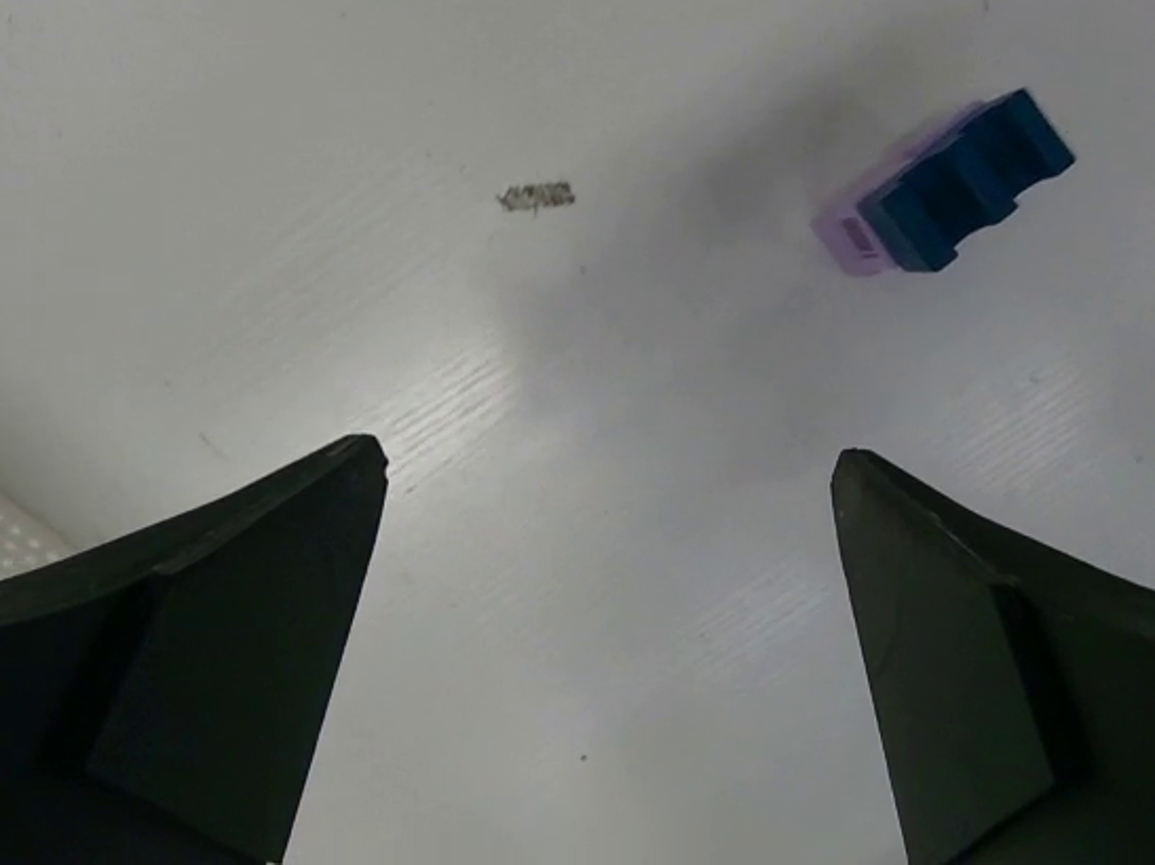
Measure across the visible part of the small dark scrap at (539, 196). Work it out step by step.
Actual size ≈ 3.1 cm
Opposite edges: (499, 200), (572, 194)
Size in the image = √((572 − 499)² + (200 − 194)²) = 73 px
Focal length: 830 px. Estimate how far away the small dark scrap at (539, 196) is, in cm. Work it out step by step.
Depth = focal length × actual size ÷ size in the image = 830 × 3.1 ÷ 73 = 35.2 cm
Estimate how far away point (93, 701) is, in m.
0.073
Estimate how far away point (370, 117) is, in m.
0.340
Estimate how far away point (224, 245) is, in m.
0.343
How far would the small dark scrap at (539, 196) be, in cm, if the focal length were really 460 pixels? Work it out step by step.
Depth = focal length × actual size ÷ size in the image = 460 × 3.1 ÷ 73 = 19.5 cm
